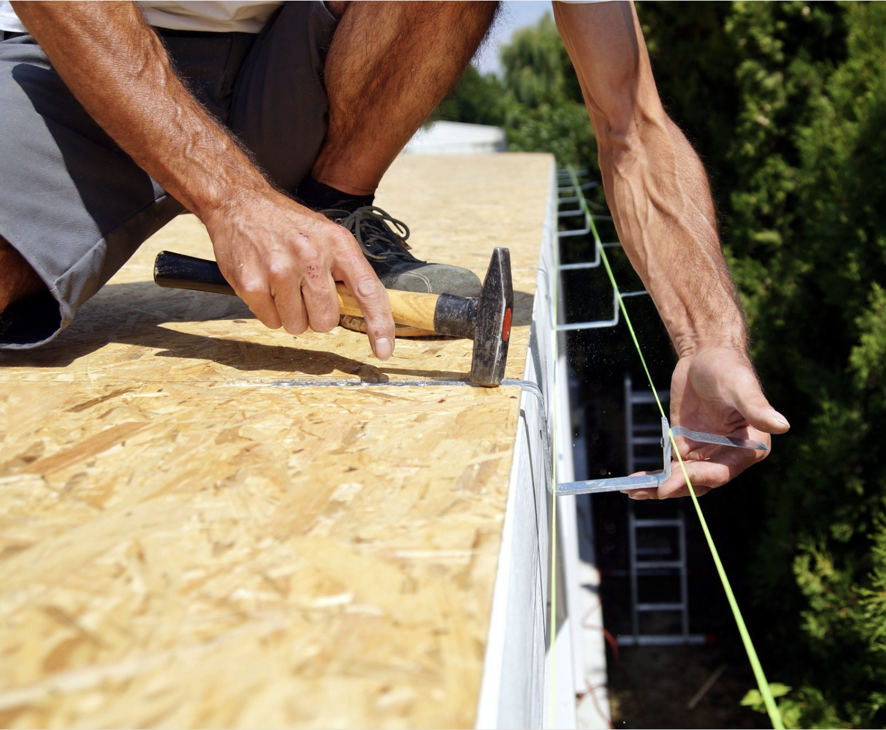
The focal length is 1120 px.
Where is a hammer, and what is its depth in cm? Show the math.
Position in the image: (404, 307)
Edge pixels: (154, 267), (510, 323)
Apparent size = √((510 - 154)² + (323 - 267)²) = 360 px
Actual size ≈ 30.5 cm
Distance = focal length · actual size / apparent size = 1120 · 30.5 / 360 = 94.9 cm
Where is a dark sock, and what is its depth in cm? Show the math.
Position in the image: (329, 196)
Edge pixels: (296, 191), (371, 203)
Apparent size = √((371 - 296)² + (203 - 191)²) = 76 px
Actual size ≈ 7.9 cm
Distance = focal length · actual size / apparent size = 1120 · 7.9 / 76 = 116.4 cm
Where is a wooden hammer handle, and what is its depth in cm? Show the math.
Position in the image: (348, 304)
Edge pixels: (154, 267), (433, 312)
Apparent size = √((433 - 154)² + (312 - 267)²) = 283 px
Actual size ≈ 25.5 cm
Distance = focal length · actual size / apparent size = 1120 · 25.5 / 283 = 100.9 cm
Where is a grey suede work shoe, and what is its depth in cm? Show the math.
Position in the image: (400, 261)
Edge pixels: (325, 209), (477, 294)
Apparent size = √((477 - 325)² + (294 - 209)²) = 174 px
Actual size ≈ 16.9 cm
Distance = focal length · actual size / apparent size = 1120 · 16.9 / 174 = 108.8 cm
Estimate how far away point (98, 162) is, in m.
1.015
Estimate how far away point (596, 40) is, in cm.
105.7
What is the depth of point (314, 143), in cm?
114.5
